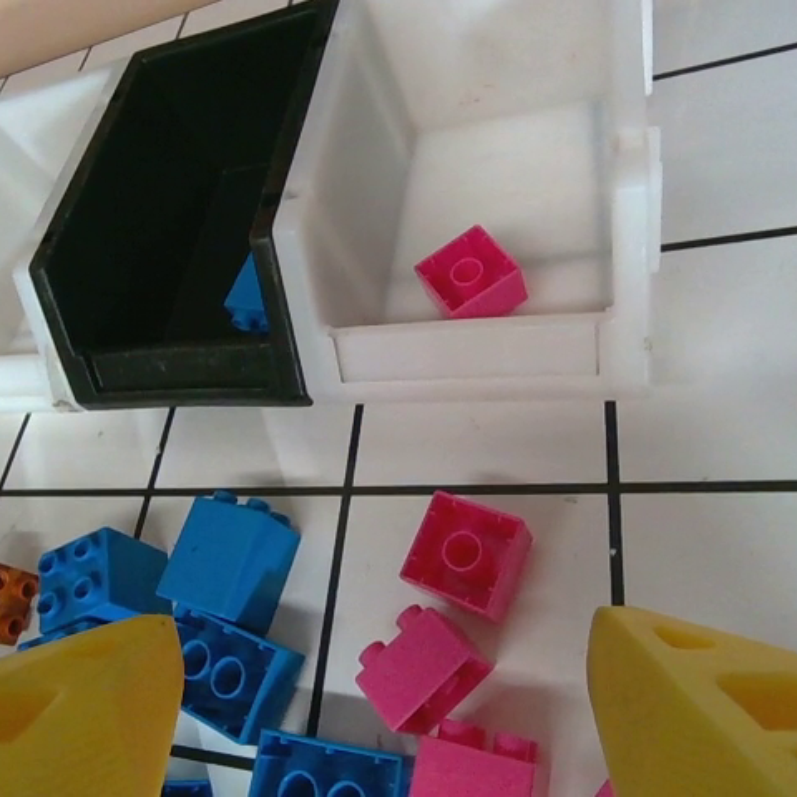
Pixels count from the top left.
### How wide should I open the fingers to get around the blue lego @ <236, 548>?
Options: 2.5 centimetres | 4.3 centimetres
4.3 centimetres

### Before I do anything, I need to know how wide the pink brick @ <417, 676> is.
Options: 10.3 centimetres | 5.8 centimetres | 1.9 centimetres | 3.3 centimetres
3.3 centimetres

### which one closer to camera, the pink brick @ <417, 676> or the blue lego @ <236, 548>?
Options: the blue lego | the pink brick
the pink brick

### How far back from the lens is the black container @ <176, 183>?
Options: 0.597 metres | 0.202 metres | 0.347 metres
0.347 metres

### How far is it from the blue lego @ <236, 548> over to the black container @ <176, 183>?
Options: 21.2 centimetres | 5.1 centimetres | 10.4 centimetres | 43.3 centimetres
21.2 centimetres

